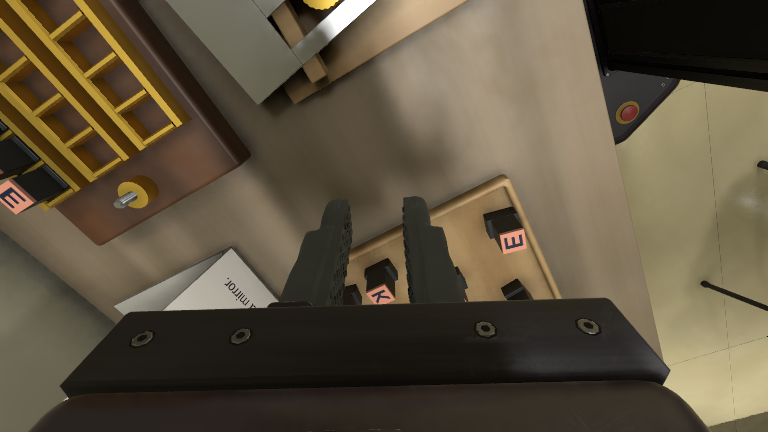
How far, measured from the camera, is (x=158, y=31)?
0.636 ft

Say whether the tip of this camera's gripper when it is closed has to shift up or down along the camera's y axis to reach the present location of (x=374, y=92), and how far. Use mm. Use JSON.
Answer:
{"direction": "up", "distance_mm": 79}

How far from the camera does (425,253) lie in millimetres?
116

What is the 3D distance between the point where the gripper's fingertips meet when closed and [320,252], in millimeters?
51

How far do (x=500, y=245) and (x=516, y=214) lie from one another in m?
0.027

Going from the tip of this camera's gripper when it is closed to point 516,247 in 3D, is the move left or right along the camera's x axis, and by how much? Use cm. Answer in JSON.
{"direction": "right", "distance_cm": 9.2}

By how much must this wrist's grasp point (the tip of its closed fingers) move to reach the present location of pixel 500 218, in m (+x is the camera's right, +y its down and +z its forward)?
(0.085, 0.002, 0.073)

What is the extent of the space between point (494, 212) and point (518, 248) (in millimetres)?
33

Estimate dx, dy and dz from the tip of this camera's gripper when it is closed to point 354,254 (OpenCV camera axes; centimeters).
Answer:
(-1.9, 2.9, 9.5)

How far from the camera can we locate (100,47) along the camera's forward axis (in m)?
0.182

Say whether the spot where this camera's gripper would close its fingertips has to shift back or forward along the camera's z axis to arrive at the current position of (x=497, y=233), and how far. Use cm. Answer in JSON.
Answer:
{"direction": "forward", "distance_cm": 6.3}

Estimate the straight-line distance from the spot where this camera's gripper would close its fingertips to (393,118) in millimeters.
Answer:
87

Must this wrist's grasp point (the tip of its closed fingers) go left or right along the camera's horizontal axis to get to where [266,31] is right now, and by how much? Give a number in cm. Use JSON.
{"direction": "left", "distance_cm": 5.9}

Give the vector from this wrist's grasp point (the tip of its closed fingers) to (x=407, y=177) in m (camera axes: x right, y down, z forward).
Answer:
(0.020, -0.028, 0.078)

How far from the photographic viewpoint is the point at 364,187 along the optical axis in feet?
0.805

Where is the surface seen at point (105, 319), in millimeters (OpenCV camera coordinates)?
(-262, 97, 318)

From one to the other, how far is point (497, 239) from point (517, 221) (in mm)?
18

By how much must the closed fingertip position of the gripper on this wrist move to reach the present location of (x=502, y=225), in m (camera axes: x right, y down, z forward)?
(0.084, 0.006, 0.065)

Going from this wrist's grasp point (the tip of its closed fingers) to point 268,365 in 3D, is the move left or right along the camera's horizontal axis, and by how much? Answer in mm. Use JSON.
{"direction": "left", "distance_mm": 18}

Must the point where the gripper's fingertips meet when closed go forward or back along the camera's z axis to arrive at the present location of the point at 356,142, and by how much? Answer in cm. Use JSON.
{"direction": "forward", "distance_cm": 6.6}
